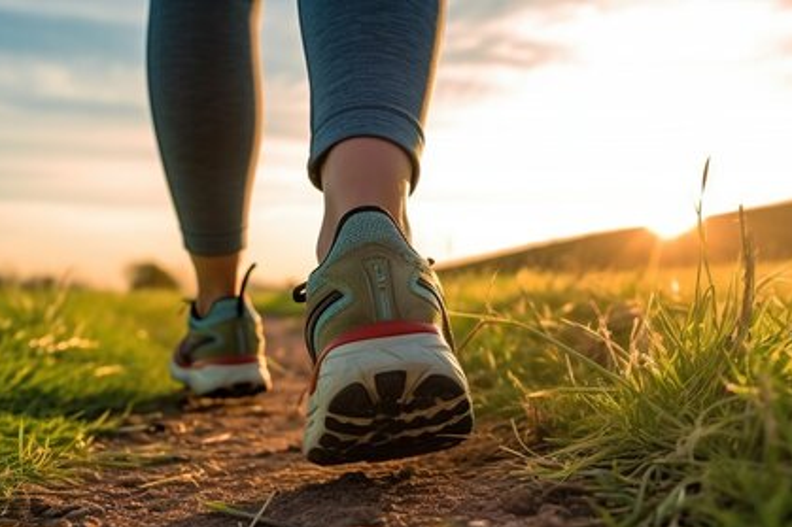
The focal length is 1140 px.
Distance from camera to pixel (x=197, y=21) minus distance to pixel (x=361, y=34): what is it? Round it. -> Pixel (x=197, y=21) is 22 centimeters farther back.
dist the shoe sole near (x=388, y=401) to pixel (x=197, y=21)? Round it. -> approx 43 centimeters
If I'm looking through this camera, how far away is the running shoe near (x=378, y=350)? Round it. -> About 62 centimeters from the camera.
Which lies at a shorter distance from the camera: pixel (x=178, y=108) or the shoe sole near (x=388, y=401)? -> That's the shoe sole near (x=388, y=401).
